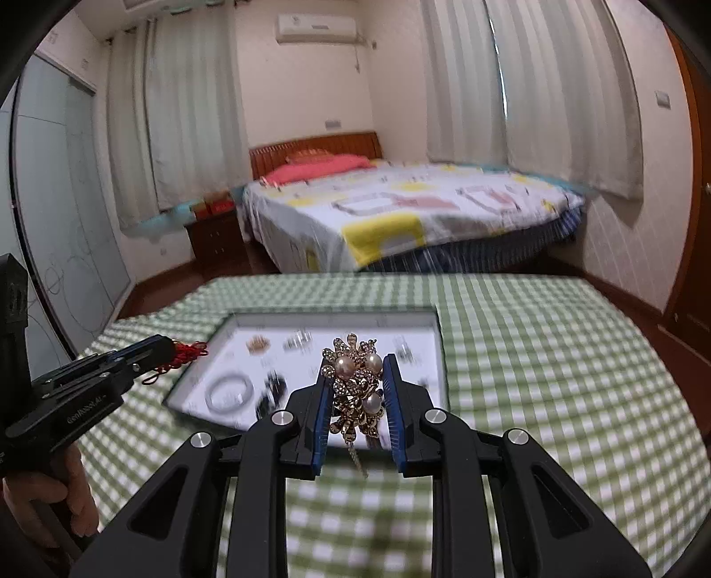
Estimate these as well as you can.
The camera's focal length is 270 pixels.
(1) Is pixel (x=352, y=492) in excess of 0.32 meters from the lens?
Solution: no
(2) Would you say pixel (x=283, y=262) sits under 2 meters away from the camera?
Solution: yes
(3) What is the direct line distance between pixel (x=414, y=165) and pixel (x=138, y=391) (meters)?
Solution: 2.31 meters
(4) Measure how far pixel (x=352, y=492) and pixel (x=411, y=156) are from each other. Use meters.
Solution: 2.68 meters
(5) is pixel (x=138, y=391) behind pixel (x=414, y=165) depth-wise
Solution: no
